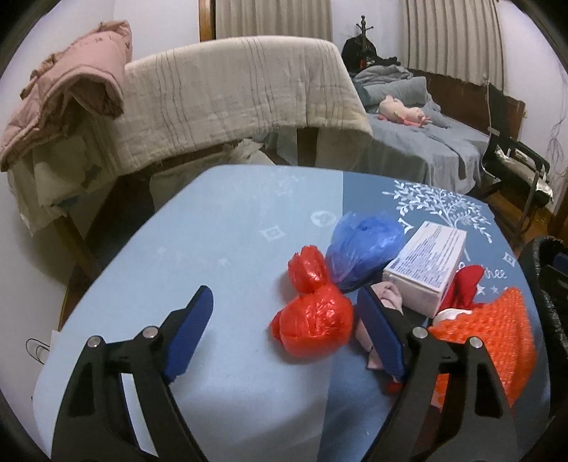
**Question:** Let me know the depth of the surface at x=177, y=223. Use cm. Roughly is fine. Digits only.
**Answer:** 28

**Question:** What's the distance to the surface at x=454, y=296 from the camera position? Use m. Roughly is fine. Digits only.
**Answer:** 0.15

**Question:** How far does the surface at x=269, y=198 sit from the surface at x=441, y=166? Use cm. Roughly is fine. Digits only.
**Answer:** 80

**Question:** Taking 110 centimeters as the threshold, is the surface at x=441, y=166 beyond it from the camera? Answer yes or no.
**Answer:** no

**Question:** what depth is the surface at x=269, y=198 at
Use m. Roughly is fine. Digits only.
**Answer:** 0.32

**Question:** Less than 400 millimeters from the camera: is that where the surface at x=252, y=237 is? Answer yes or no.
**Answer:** yes

